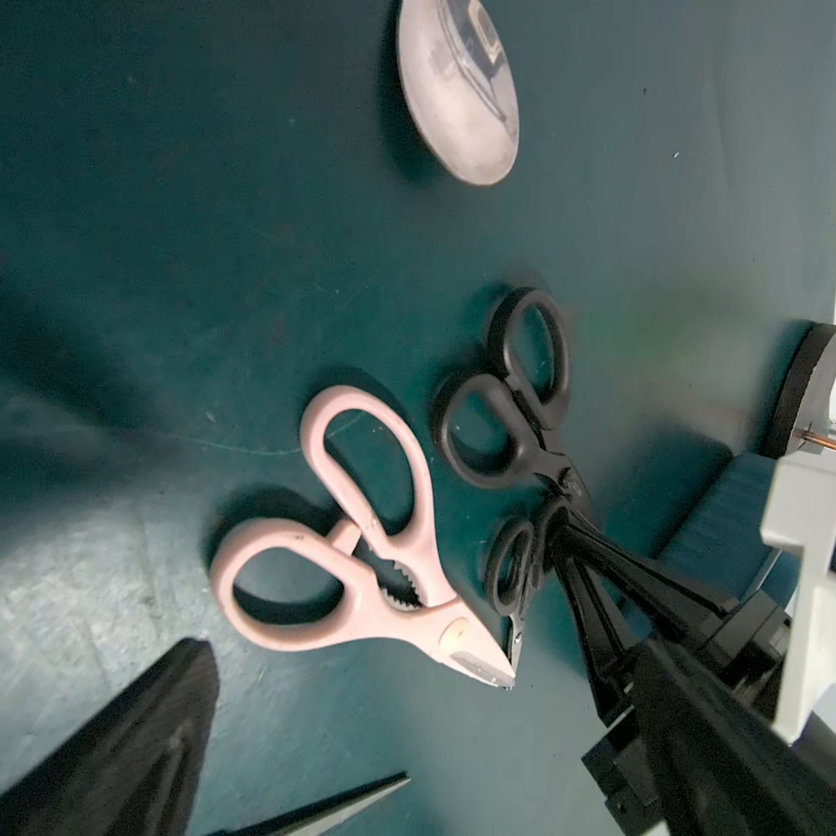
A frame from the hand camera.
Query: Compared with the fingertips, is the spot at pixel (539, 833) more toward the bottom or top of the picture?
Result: Bottom.
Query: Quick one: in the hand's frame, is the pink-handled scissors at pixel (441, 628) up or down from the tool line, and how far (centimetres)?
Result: 7.6cm down.
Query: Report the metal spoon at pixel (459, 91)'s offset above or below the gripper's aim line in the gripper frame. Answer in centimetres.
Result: 10.1cm up.
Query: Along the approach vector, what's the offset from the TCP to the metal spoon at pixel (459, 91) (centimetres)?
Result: 7.7cm.
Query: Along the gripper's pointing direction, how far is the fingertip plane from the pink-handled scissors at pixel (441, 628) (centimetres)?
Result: 7.2cm.
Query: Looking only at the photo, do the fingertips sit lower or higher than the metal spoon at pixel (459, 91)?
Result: Lower.
